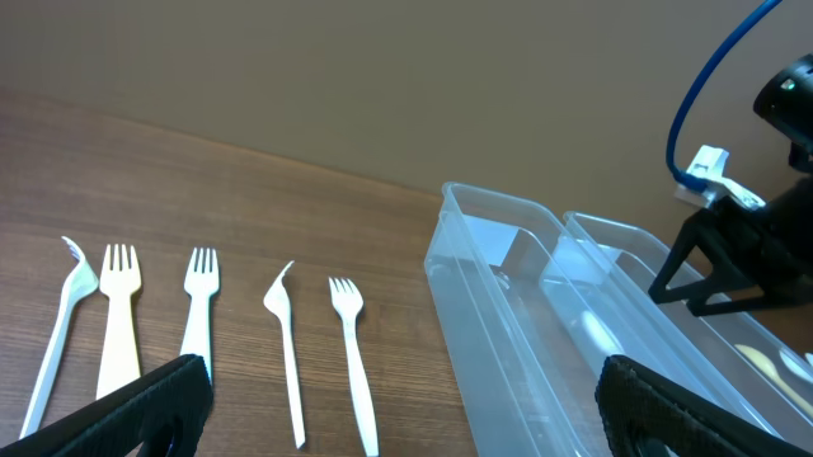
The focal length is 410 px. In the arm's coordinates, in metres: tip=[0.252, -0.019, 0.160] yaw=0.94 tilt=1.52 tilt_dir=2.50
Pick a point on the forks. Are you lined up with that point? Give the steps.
Forks: pixel (203, 330)
Going straight down, the gripper lands: below the image
Error right in the image ≈ -0.099 m
Error up in the image ≈ 0.158 m
Image right, in the arm's axes = (cos(yaw), sin(yaw)) = (cos(0.94), sin(0.94)) = (0.590, 0.808)
Image up, in the arm's axes = (-sin(yaw), cos(yaw)) = (-0.808, 0.590)
Move = error right * image right + error up * image up = -0.099 * (0.590, 0.808) + 0.158 * (-0.808, 0.590) = (-0.186, 0.013) m
Goal = tip + move = (0.252, -0.019) + (-0.186, 0.013) = (0.066, -0.006) m
Length of the move = sqrt((-0.186)^2 + 0.013^2) = 0.186 m
Lined up (within 0.02 m)? 0.186 >= 0.02, so no
